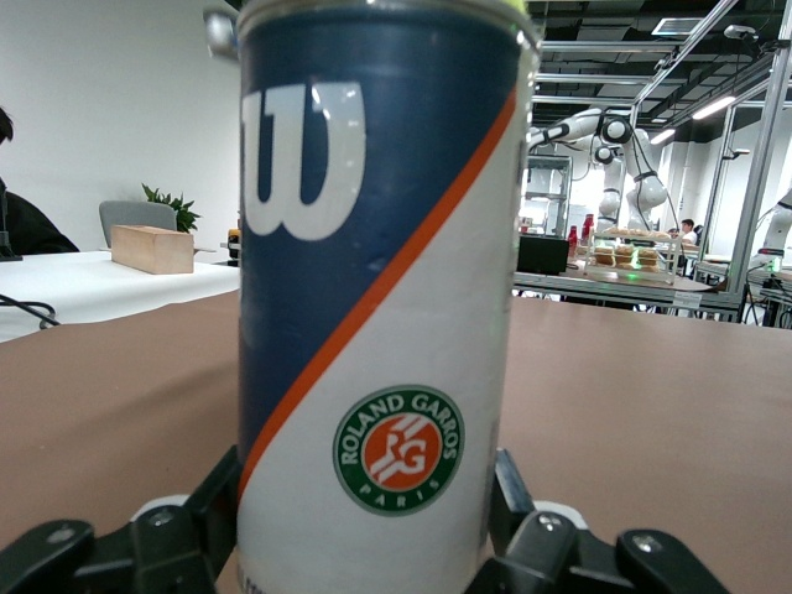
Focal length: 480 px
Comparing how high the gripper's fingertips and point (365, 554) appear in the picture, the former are higher.
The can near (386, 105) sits 125mm from the gripper's fingertips.
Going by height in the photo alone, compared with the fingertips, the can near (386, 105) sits higher.
